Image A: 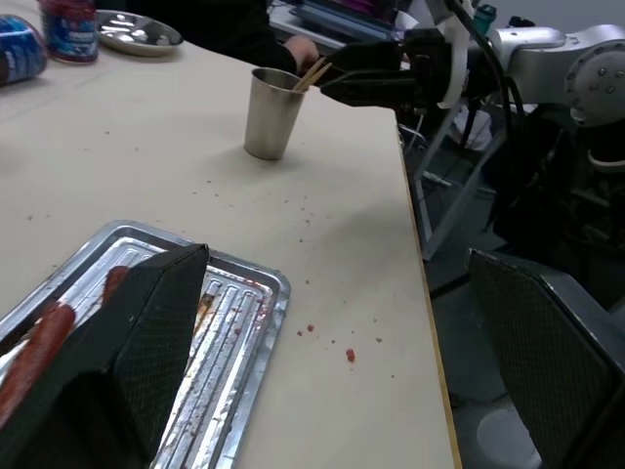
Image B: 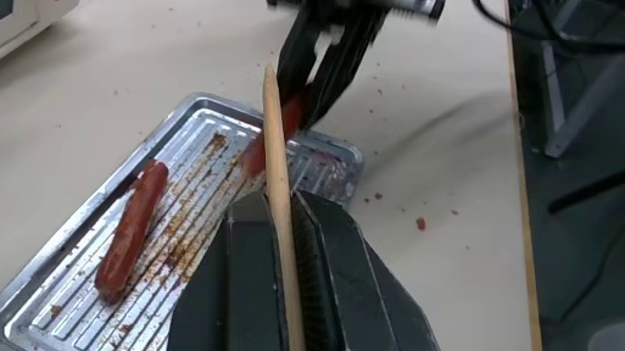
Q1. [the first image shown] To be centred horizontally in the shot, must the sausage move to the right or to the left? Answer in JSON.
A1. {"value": "right"}

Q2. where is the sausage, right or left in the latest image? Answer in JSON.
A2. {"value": "left"}

